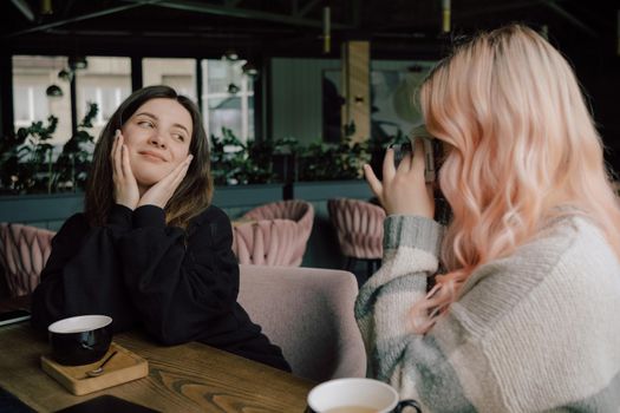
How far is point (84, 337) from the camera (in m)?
1.235
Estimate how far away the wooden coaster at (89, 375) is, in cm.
121.9
